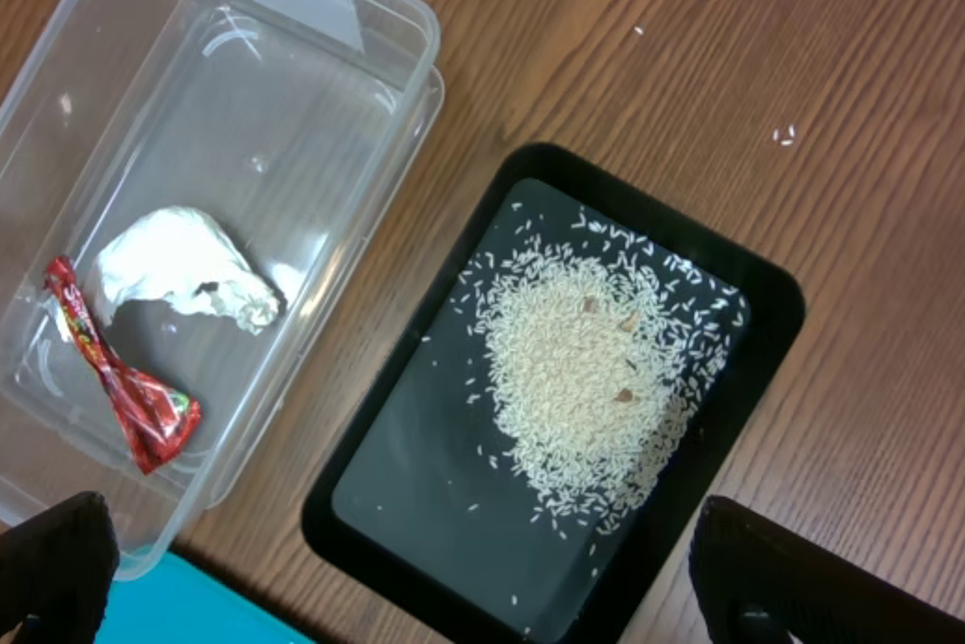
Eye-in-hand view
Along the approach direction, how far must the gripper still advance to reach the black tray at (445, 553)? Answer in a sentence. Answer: Along where the gripper points, the separation between its tips and the black tray at (445, 553) is 0.207 m.
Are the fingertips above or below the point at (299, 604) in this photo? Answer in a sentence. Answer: The fingertips appear above the point at (299, 604) in the photo.
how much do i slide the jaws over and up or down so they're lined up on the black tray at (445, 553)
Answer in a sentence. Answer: In the plane normal to the approach direction, the tool must move to align with the black tray at (445, 553) by 0.027 m right and 0.226 m down.
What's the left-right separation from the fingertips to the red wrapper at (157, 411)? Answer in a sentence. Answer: Lining my fingers up with the red wrapper at (157, 411) takes a sideways move of 0.152 m left.
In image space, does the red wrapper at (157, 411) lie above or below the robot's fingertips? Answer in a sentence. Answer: The red wrapper at (157, 411) appears above the robot's fingertips in the picture.
